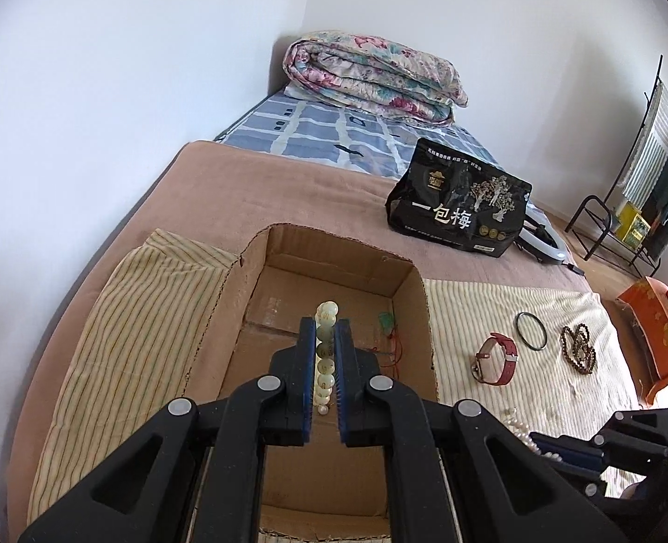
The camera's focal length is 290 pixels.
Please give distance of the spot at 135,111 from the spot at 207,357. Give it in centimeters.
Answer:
about 34 centimeters
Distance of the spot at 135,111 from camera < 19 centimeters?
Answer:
no
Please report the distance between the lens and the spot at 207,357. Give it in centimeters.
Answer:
about 19 centimeters
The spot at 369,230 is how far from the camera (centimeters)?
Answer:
about 43 centimeters
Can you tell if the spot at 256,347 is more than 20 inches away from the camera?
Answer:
no
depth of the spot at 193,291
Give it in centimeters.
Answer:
about 27 centimeters
